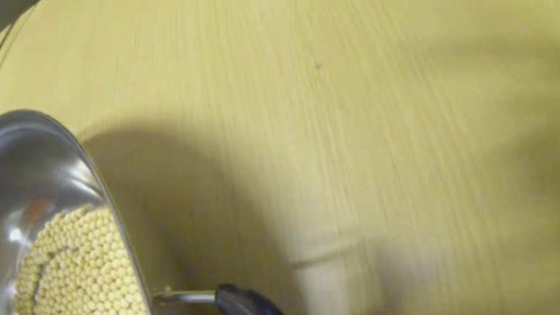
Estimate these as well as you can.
> Compute the depth of the spot at (x=252, y=176) in camera coordinates.
180 mm from the camera.
> Compute the depth of the spot at (x=289, y=136) in camera coordinates.
181 mm from the camera.
> Compute the depth of the spot at (x=346, y=260) in camera coordinates.
152 mm from the camera.
